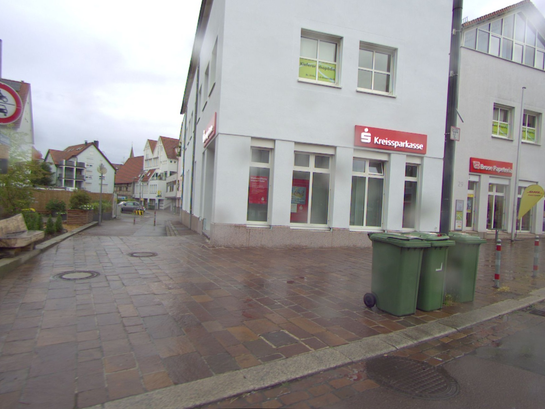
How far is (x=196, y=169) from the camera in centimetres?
1547

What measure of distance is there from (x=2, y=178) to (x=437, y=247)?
14419 mm

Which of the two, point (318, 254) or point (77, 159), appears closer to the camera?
point (318, 254)

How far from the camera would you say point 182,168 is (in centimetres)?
2649

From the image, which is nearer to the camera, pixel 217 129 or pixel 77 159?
pixel 217 129

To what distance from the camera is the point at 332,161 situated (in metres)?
11.2

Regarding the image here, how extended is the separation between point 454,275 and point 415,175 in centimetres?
761

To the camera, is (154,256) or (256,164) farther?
(256,164)

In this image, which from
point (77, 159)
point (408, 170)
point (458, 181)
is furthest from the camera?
point (77, 159)

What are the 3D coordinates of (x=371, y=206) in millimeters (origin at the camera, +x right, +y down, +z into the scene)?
(3563, 85, 12353)

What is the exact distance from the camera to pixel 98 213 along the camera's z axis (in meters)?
20.4

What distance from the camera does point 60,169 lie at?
76.5 m

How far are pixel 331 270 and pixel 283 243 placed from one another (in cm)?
195

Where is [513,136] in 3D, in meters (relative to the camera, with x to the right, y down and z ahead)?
(12.29, -3.34, 17.77)

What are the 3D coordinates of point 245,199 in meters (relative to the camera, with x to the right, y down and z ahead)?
(-0.86, -0.15, 10.32)

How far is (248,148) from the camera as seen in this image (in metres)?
10.6

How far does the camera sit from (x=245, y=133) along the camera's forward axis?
33.5 ft

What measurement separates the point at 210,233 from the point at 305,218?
3.19 metres

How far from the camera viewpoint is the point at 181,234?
457 inches

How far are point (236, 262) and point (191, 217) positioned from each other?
244 inches

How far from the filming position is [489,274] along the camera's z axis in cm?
675

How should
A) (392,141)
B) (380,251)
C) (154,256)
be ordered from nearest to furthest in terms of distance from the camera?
(380,251), (154,256), (392,141)

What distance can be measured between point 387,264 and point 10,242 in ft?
22.1
